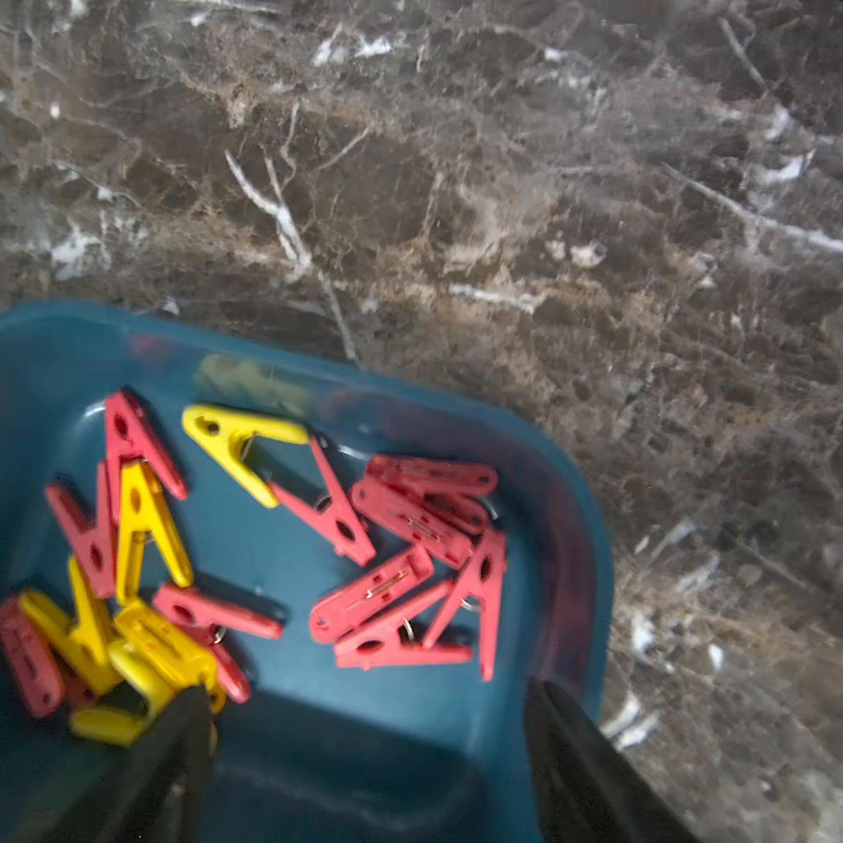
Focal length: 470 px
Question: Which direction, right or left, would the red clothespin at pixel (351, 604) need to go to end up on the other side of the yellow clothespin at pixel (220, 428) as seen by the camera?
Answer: left

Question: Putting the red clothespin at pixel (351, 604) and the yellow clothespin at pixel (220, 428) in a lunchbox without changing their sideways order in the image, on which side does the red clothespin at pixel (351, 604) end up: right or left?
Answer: right

